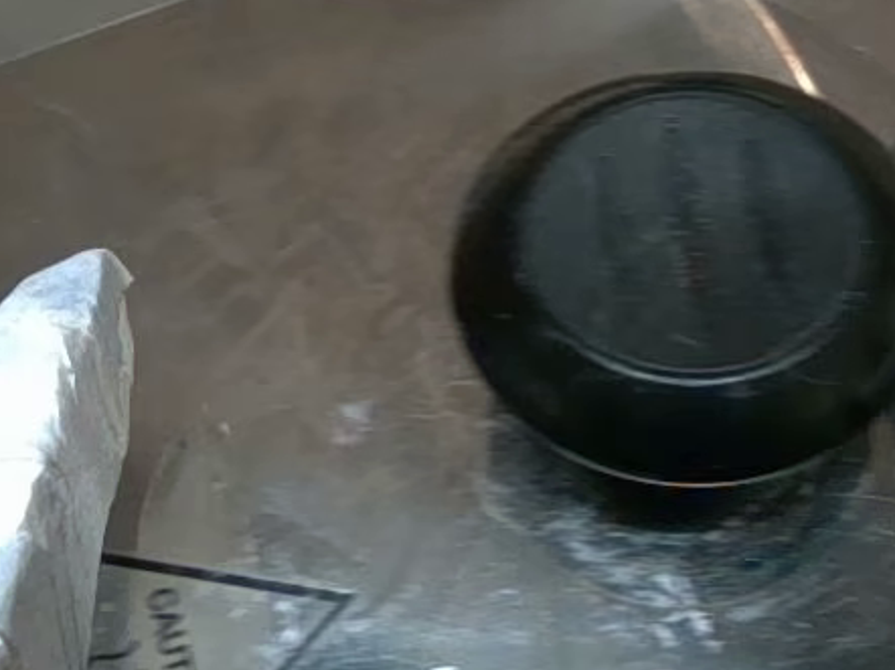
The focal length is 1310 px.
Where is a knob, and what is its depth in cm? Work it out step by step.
Location: (695, 266)
Opposite edges: (524, 130), (866, 425)
Apparent size = √((866 − 524)² + (425 − 130)²) = 452 px
Actual size ≈ 3.9 cm
Distance = focal length × actual size ÷ apparent size = 1310 × 3.9 ÷ 452 = 11.3 cm
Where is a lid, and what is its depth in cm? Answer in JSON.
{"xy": [341, 114], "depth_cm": 14.6}
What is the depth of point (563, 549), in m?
0.118
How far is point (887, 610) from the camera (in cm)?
11.1
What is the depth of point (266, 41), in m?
0.153
